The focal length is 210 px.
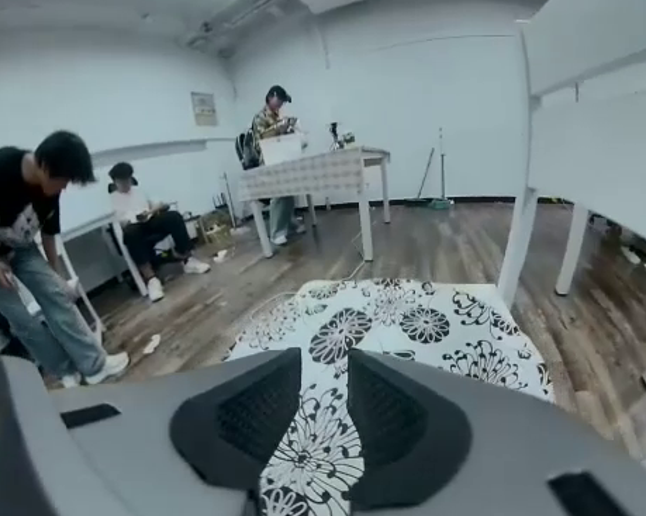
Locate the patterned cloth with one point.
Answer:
[411,314]

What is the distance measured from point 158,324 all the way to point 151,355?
0.305 m

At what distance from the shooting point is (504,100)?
1.625 m

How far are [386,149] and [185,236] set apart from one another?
8.329 feet

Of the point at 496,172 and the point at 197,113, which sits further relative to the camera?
the point at 197,113

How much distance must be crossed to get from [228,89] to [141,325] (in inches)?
142.21

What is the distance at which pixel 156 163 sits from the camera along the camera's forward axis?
2.141 meters

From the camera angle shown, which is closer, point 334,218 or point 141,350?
point 141,350

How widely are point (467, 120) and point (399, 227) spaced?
1.667 metres

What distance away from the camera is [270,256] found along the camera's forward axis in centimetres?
183.6

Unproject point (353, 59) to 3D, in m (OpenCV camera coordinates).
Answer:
(0.396, -2.564, 2.079)

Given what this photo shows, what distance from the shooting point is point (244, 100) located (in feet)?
9.384

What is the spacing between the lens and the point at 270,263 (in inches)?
67.01

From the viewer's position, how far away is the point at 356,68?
2.125m

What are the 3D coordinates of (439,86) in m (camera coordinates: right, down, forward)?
(1.403, -2.039, 1.881)

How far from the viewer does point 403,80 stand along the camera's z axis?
6.597 ft

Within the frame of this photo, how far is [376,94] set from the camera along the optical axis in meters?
2.218

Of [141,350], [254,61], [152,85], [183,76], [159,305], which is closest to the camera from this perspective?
[141,350]
